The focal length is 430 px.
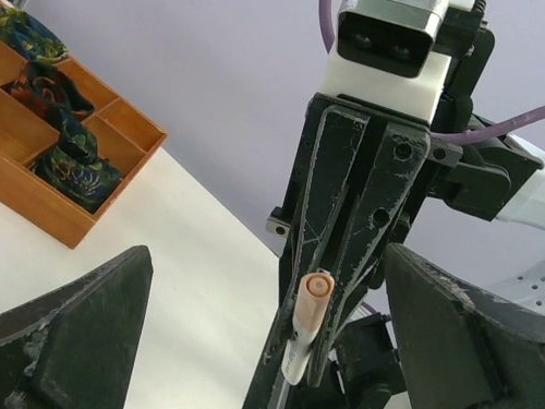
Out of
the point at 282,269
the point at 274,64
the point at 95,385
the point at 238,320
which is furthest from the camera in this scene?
the point at 274,64

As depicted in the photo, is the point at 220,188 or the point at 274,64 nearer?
the point at 274,64

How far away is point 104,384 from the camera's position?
10.6cm

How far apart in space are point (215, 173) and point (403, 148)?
616 millimetres

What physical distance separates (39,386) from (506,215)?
1.116ft

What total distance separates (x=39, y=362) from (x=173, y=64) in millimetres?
720

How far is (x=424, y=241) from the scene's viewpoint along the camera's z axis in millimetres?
763

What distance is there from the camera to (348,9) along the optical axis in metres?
0.177

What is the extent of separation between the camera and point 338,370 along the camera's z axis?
0.492 metres

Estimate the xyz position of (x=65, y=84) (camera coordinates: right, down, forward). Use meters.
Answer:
(-0.253, -0.147, 0.514)

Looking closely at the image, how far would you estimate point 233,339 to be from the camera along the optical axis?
0.529 m

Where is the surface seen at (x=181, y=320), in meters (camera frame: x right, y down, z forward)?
(-0.104, 0.132, 0.489)

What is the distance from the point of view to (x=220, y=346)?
1.657 feet

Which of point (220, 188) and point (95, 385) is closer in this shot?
point (95, 385)

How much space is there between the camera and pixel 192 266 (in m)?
0.566

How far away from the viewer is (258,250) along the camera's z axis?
717mm

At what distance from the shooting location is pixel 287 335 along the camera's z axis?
0.193 m

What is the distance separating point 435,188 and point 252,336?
0.351 metres

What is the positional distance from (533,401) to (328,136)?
15.2 centimetres

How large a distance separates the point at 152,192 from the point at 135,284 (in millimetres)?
503

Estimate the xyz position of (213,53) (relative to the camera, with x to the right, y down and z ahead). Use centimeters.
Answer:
(-10.0, -25.4, 71.2)

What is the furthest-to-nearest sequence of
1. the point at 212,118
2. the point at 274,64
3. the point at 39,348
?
1. the point at 212,118
2. the point at 274,64
3. the point at 39,348

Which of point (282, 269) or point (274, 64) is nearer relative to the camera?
point (282, 269)
